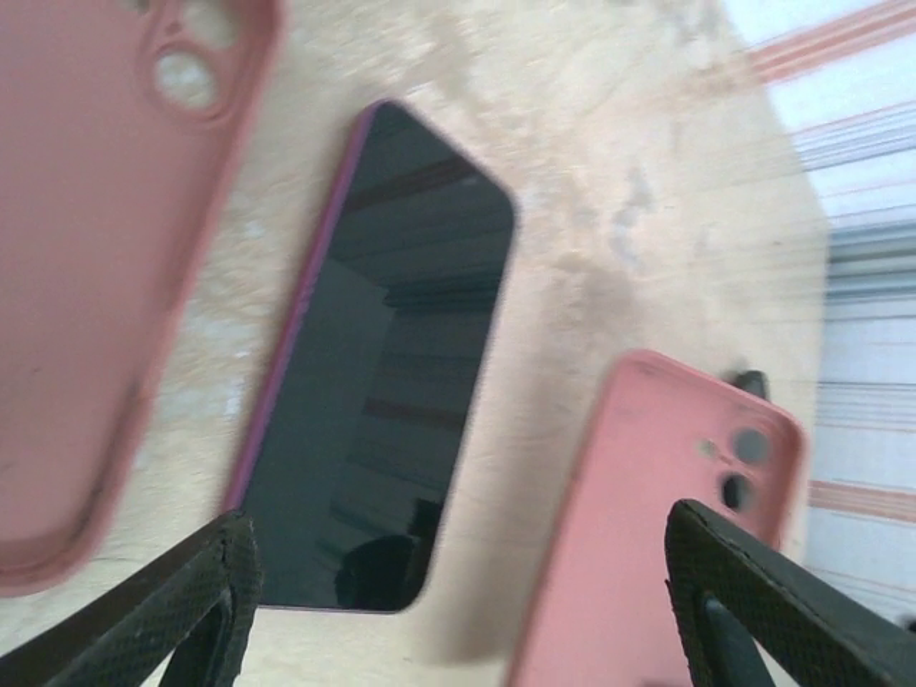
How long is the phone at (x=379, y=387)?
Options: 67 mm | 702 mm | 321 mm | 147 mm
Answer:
147 mm
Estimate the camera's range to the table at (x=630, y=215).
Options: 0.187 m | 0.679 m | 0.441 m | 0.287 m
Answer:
0.287 m
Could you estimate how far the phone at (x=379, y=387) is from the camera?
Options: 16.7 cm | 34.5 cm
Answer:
16.7 cm
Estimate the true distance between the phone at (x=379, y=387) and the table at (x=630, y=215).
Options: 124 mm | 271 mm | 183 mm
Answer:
183 mm
